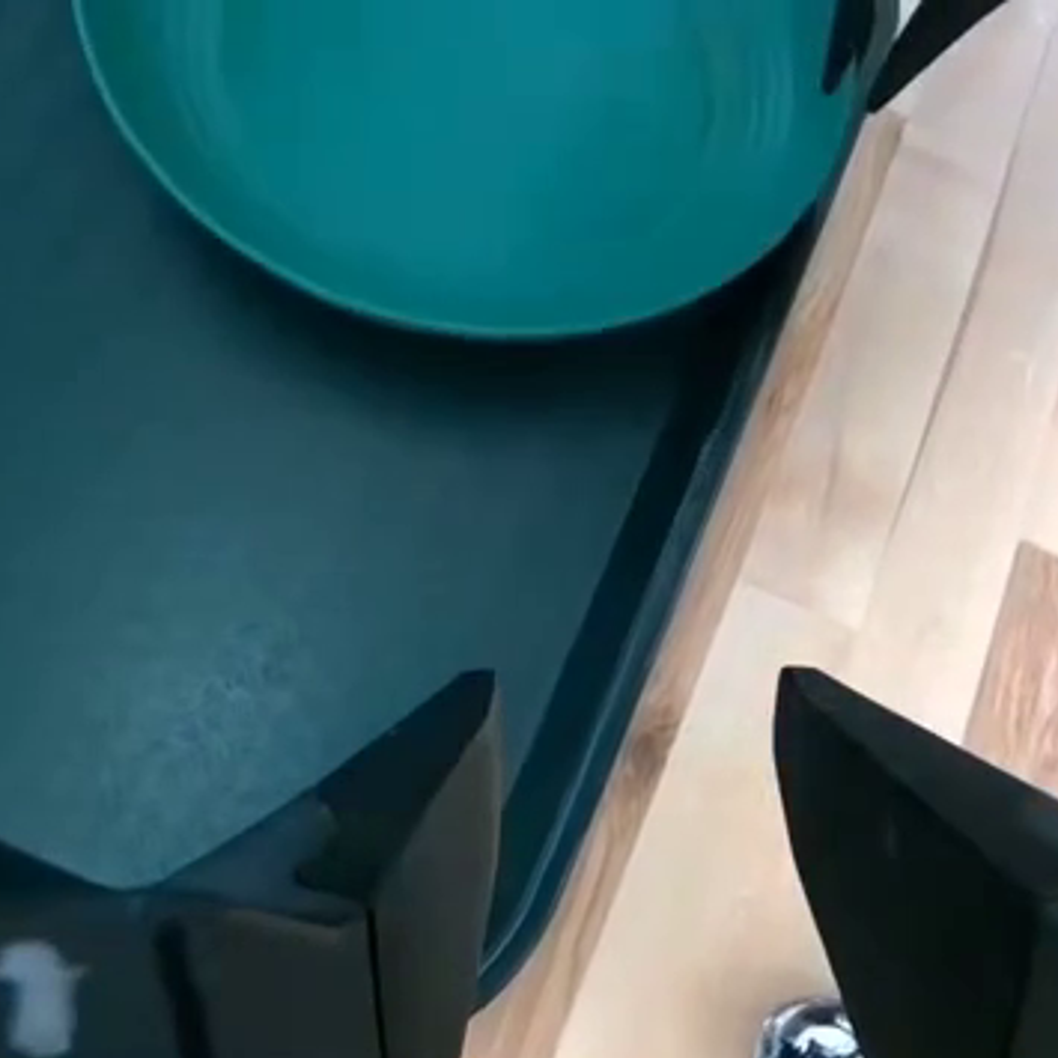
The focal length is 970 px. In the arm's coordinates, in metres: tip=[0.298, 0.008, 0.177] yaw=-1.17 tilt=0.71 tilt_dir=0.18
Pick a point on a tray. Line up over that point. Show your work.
Tray: at (73, 520)
Going straight down, the gripper lands at: (482, 818)
Offset right in the picture ≈ -0.123 m
Offset up in the picture ≈ 0.084 m
Picture right, in the arm's axes = (cos(yaw), sin(yaw)) = (cos(-1.17), sin(-1.17)) = (0.390, -0.921)
Picture up, in the arm's axes = (-sin(yaw), cos(yaw)) = (0.921, 0.390)
Move = offset right × picture right + offset up × picture up = -0.123 × (0.390, -0.921) + 0.084 × (0.921, 0.390) = (0.029, 0.146) m
Goal = tip + move = (0.298, 0.008) + (0.029, 0.146) = (0.327, 0.154) m
Distance to move = √(0.029² + 0.146²) = 0.149 m
Lined up before moving (within 0.02 m)? 0.149 ≥ 0.02, so no
